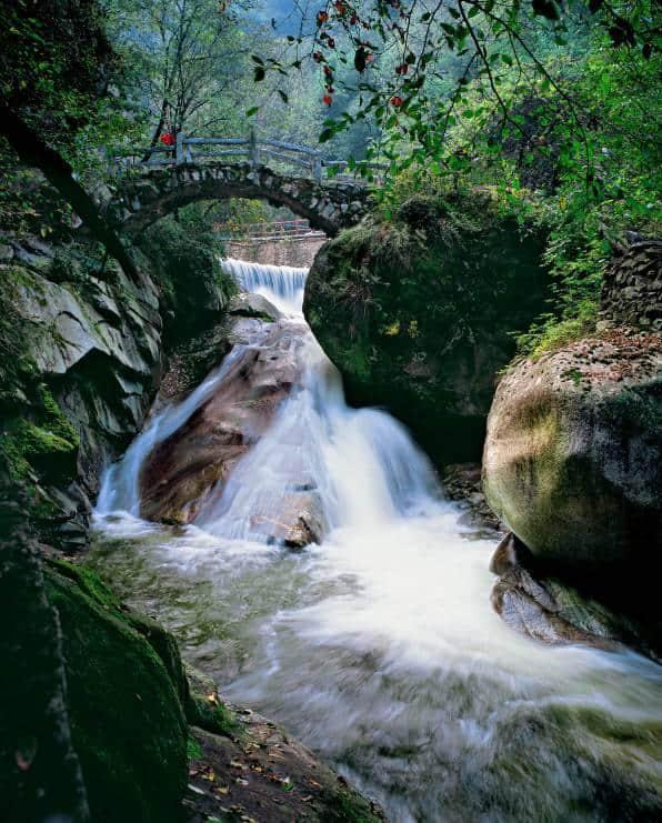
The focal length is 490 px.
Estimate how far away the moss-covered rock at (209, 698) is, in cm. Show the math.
Endpoints: (184, 669), (233, 735)
True span ≈ 43.2 cm
Span in pixels = sqrt((233 - 184)^2 + (735 - 669)^2) = 82 px
Distance = focal length * true span / span in pixels = 490 * 43.2 / 82 = 258.1 cm
